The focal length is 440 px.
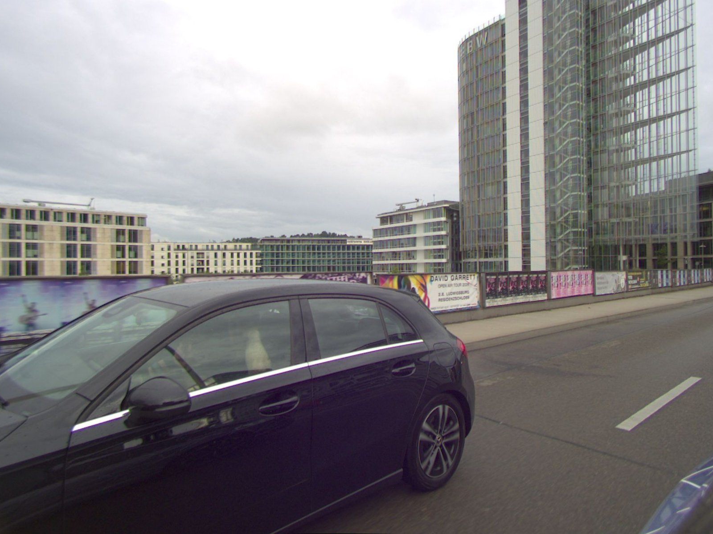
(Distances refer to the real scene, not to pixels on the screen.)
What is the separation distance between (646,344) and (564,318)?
2863 mm

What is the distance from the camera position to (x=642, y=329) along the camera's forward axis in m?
10.3

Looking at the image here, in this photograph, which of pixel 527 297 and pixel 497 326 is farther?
pixel 527 297

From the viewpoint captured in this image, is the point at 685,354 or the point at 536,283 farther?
the point at 536,283

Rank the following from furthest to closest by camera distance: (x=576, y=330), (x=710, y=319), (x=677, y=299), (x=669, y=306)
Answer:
(x=677, y=299)
(x=669, y=306)
(x=710, y=319)
(x=576, y=330)

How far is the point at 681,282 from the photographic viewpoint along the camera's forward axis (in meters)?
25.4

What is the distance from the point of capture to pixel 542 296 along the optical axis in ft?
44.5

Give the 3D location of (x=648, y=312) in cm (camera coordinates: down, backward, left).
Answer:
(141, -1438, -982)

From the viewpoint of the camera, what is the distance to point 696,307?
16.2m

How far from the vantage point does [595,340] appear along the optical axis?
8899mm

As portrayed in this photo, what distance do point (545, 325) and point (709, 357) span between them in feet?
10.2

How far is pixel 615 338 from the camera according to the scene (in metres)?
9.22

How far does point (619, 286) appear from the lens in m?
18.4

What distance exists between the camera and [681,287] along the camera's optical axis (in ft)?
84.0

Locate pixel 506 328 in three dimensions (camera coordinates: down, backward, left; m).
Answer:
(1.27, -9.53, -3.50)

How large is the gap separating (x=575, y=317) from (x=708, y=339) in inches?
102

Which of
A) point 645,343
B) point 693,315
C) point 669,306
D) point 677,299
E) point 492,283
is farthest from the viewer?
point 677,299

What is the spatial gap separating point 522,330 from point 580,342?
1100mm

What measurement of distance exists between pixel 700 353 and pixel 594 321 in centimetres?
420

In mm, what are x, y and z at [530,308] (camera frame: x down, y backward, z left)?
(1178, -13230, -5551)

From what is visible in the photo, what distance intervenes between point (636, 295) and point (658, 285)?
159 inches

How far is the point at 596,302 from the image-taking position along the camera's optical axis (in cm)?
1614
